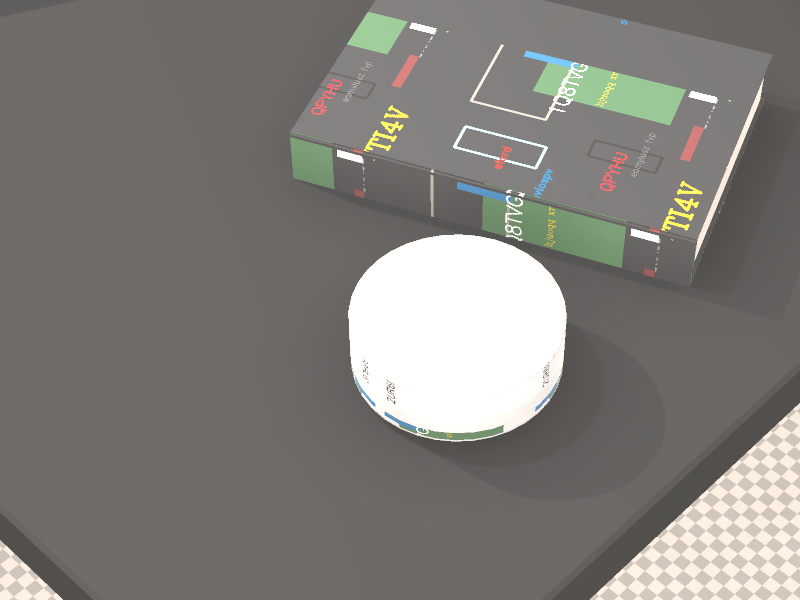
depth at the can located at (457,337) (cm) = 70.2
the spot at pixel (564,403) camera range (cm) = 72.4
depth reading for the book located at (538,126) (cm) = 79.2
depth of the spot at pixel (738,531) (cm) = 160.8
